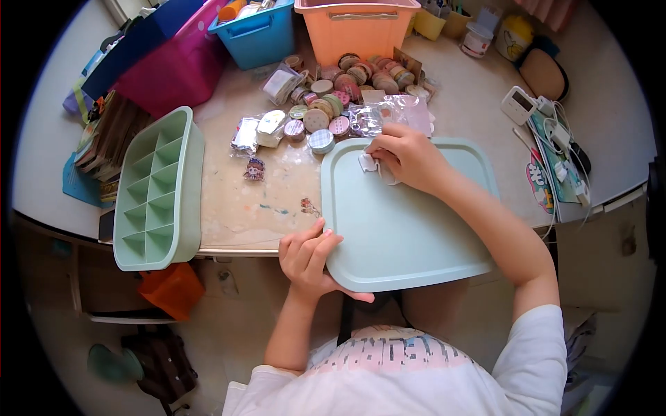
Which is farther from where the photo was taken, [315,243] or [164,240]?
[164,240]

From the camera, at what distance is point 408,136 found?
10.15 inches

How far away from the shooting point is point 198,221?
311mm

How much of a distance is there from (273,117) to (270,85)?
0.267 feet

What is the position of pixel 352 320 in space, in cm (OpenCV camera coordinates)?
(3.1, 25.6, 45.0)

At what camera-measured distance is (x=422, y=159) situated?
25.9 centimetres

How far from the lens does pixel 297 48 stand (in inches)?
15.52

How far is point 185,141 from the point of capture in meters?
0.271

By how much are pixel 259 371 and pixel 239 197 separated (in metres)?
0.306

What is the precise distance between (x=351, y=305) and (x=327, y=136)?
1.353 ft

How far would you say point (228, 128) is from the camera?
0.362m

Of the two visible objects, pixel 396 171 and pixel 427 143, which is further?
pixel 396 171

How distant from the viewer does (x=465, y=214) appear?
26.0 centimetres

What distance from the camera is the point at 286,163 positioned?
0.338m

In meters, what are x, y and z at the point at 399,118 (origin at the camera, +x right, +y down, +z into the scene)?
(0.103, -0.154, 0.327)

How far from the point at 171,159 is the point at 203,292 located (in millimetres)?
905

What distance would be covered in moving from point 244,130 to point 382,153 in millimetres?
251

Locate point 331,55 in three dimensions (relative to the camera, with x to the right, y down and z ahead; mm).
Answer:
(-15, -303, 336)

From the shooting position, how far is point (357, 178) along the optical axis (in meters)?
0.327

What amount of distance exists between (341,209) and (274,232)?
0.107 m
